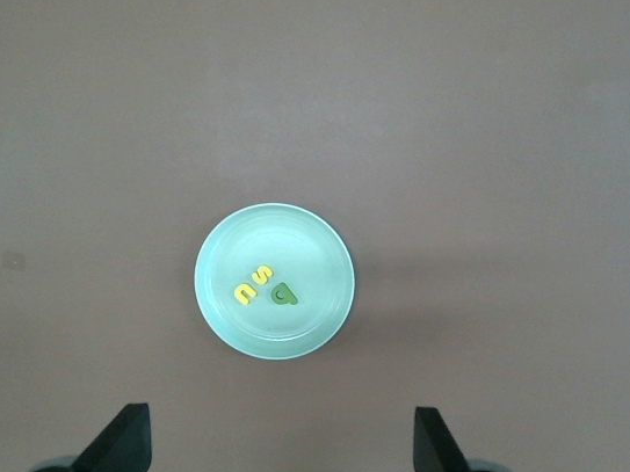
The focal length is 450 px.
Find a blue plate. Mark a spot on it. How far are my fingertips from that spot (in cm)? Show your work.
Where the fingertips would meet: at (286, 418), depth ≈ 16.4 cm
Blue plate: at (273, 269), depth ≈ 57.5 cm
Forward = object depth - fingertip depth = 57.5 - 16.4 = 41.1 cm
Right of the fingertips ≈ -4.4 cm
Down from the fingertips ≈ -4.1 cm
Distance = sqrt(forward^2 + right^2 + down^2) = sqrt(41.1^2 + (-4.4)^2 + (-4.1)^2) = 41.5 cm
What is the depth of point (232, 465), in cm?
62.2
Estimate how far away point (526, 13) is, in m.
0.523
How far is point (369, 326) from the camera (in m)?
0.586
